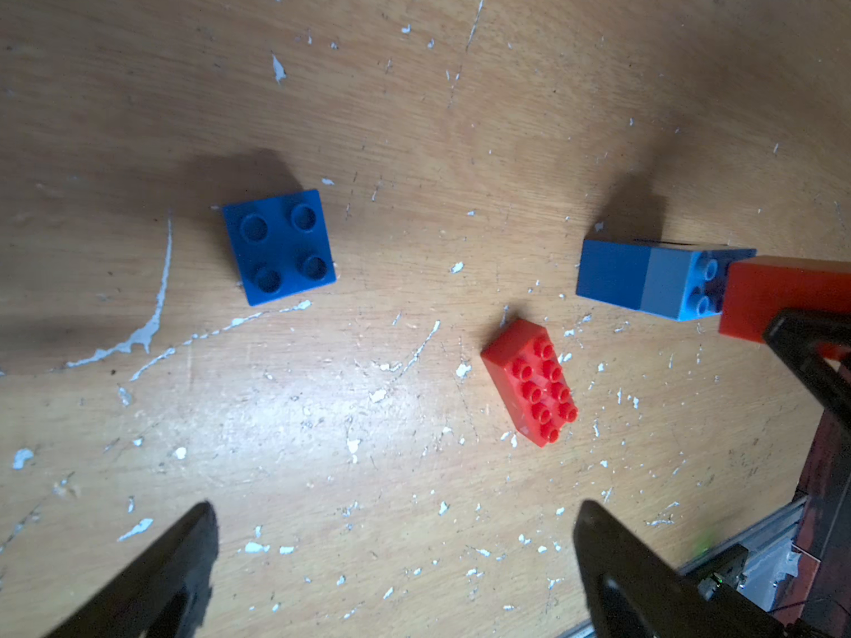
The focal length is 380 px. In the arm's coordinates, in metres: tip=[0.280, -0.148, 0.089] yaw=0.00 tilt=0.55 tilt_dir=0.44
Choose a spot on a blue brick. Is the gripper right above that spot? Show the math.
Blue brick: at (275, 228)
Spot straight below the gripper: (296, 388)
Offset right in the picture: about -0.009 m
Offset up in the picture: about 0.065 m
Picture right, in the arm's axes = (cos(yaw), sin(yaw)) = (cos(0.00), sin(0.00)) = (1.000, 0.000)
Picture up, in the arm's axes = (-sin(yaw), cos(yaw)) = (0.000, 1.000)
Move = offset right * picture right + offset up * picture up = -0.009 * (1.000, 0.000) + 0.065 * (0.000, 1.000) = (-0.009, 0.065) m
Goal = tip + move = (0.280, -0.148) + (-0.009, 0.065) = (0.271, -0.083) m
Distance to move = sqrt((-0.009)^2 + 0.065^2) = 0.066 m
Lined up (within 0.02 m)? 0.066 >= 0.02, so no
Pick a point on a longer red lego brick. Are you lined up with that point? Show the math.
Longer red lego brick: at (518, 356)
Spot straight below the gripper: (296, 388)
Offset right in the picture: about 0.111 m
Offset up in the picture: about 0.000 m
Picture right, in the arm's axes = (cos(yaw), sin(yaw)) = (cos(0.00), sin(0.00)) = (1.000, 0.000)
Picture up, in the arm's axes = (-sin(yaw), cos(yaw)) = (0.000, 1.000)
Move = offset right * picture right + offset up * picture up = 0.111 * (1.000, 0.000) + 0.000 * (0.000, 1.000) = (0.111, 0.000) m
Goal = tip + move = (0.280, -0.148) + (0.111, 0.000) = (0.391, -0.148) m
Distance to move = sqrt(0.111^2 + 0.000^2) = 0.111 m
Lined up (within 0.02 m)? 0.111 >= 0.02, so no
